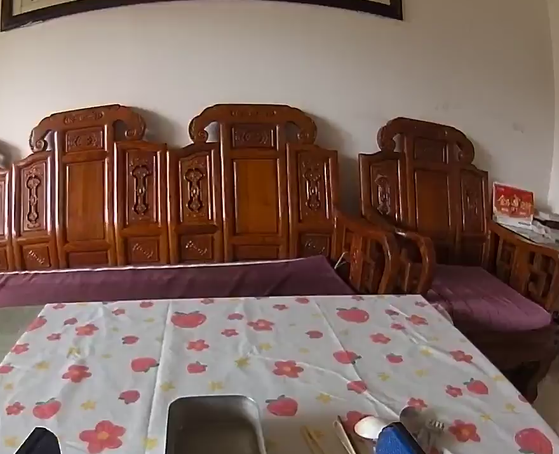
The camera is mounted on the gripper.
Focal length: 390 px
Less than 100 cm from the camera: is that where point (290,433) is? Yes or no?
yes
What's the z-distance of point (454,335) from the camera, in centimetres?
Close to 82.4 cm.
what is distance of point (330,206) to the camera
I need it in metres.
The camera is 1.643 m from point (330,206).
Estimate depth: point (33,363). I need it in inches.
Maybe 23.8 in.
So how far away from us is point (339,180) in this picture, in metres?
The depth is 1.665 m.
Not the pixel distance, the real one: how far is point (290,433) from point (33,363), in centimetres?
Estimated: 50.5 cm.
